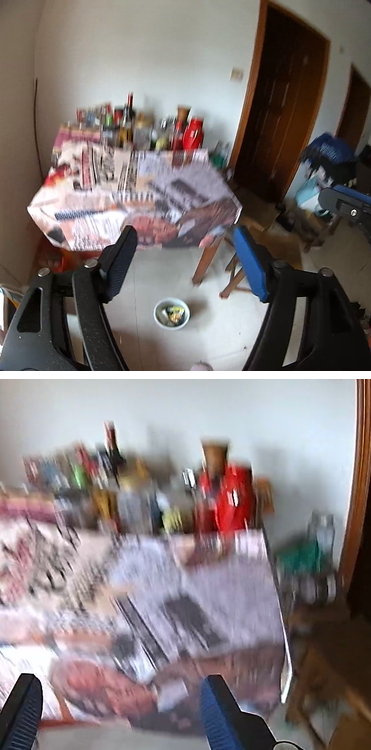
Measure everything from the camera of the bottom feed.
Pixel (x=314, y=502) — depth in cm? Answer in a sentence.
I'd say 114.8 cm.

the depth at the wooden stool near (x=350, y=670) in cm? Tell me briefly.
Somewhere near 84.6 cm.

Is it pixel (x=179, y=700) or pixel (x=87, y=396) that's closer to the camera? Answer in a sentence.
That's pixel (x=179, y=700).

Can you measure the wooden stool near (x=350, y=670) to pixel (x=102, y=561) in cm? Tell me briefly.
Estimated: 71.0 cm.

Please tell me the depth of pixel (x=335, y=395) as seen from the camera. Measure in cm. Tell me briefly.
95.7 cm, roughly.

Camera distance of pixel (x=102, y=561) in cm? Answer in a sentence.
Pixel (x=102, y=561) sits about 80.7 cm away.

